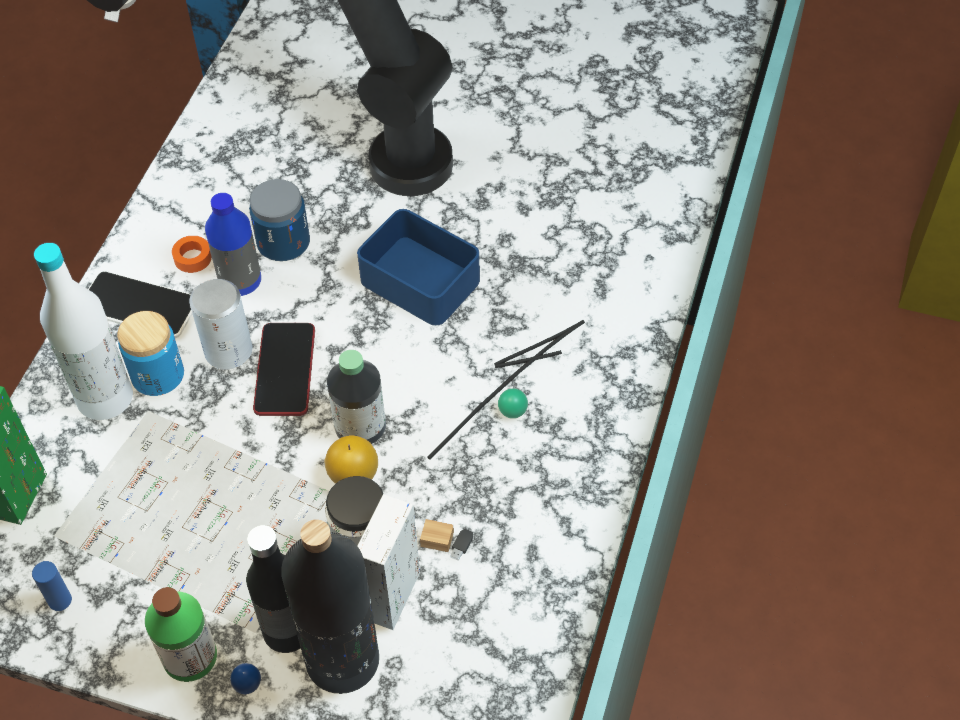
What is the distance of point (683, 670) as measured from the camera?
2667 millimetres

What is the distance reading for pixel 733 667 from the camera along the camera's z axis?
2.669m

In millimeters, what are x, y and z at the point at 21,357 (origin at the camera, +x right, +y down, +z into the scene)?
(-983, -5, 3097)

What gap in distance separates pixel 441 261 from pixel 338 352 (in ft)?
0.686

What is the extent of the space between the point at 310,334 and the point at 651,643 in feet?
3.500

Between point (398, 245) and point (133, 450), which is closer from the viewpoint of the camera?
point (133, 450)

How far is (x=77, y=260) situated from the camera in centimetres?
325.1

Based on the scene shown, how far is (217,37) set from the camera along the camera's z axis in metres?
3.141

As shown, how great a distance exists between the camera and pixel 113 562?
1.792 metres

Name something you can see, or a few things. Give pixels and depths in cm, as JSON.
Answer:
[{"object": "block", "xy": [437, 535], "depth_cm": 178.6}]

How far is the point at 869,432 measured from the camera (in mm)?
2963

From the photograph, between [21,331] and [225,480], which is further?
[21,331]

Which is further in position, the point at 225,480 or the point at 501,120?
the point at 501,120

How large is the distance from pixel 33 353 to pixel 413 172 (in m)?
1.334

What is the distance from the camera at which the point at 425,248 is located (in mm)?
2075

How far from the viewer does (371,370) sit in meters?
1.812

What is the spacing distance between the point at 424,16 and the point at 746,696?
133.9 cm

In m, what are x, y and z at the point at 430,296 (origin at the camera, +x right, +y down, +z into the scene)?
(-0.067, -0.086, 1.951)
